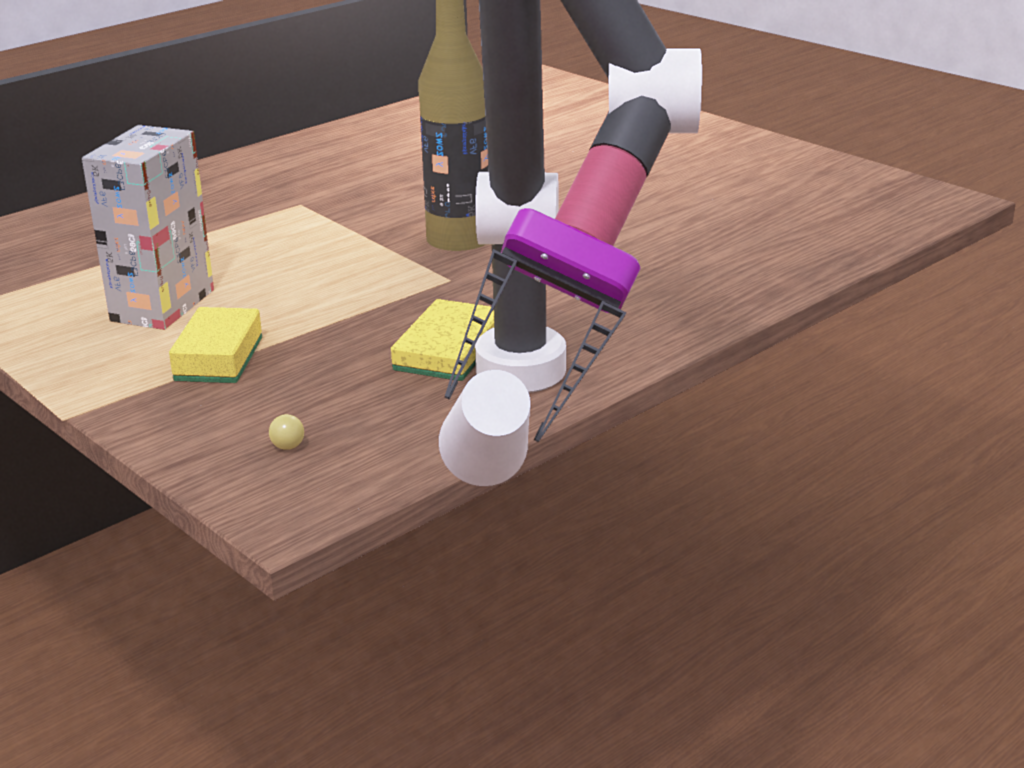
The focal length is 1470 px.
Prompt: how far is it the box near (149,225) to the ball near (286,432)
Response: 0.31 m

Prompt: how far is it the cup near (487,429) to the sponge near (439,340)
Response: 0.42 m

Prompt: how far is it the point at (470,256) to the point at (617,227)
Response: 0.56 m

Prompt: how far is it the point at (117,262) to the point at (223,551)
Response: 0.42 m

Prompt: how far is it the point at (685,458) to the point at (994,23)
Response: 2.26 m

Prompt: Is the gap between the camera and the ball near (286,432) smaller than 3 m? True or false?
Response: true

Prompt: Work out how far the sponge near (439,340) is from the camera's viewpoint.
Response: 1.41 m

Prompt: Find the depth of the box near (149,225).
Response: 1.44 m

